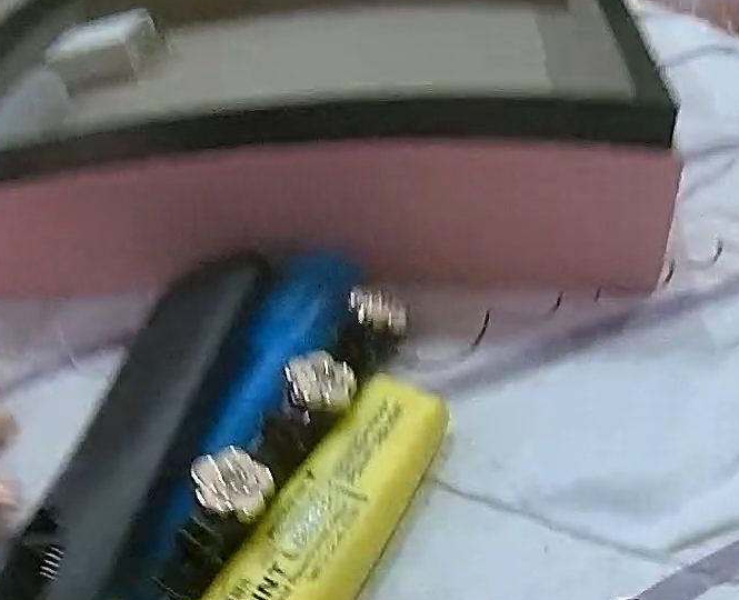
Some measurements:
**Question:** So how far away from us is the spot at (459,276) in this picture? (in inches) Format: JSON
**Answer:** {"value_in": 7.4}

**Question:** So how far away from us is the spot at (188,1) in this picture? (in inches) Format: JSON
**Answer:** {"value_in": 14.2}

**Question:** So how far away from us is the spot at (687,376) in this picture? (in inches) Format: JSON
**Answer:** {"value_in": 6.2}

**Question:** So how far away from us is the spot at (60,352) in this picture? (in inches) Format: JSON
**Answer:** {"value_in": 7.7}

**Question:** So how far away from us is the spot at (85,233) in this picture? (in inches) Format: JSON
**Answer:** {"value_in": 7.7}

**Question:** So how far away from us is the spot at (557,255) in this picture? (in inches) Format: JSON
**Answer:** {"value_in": 7.0}

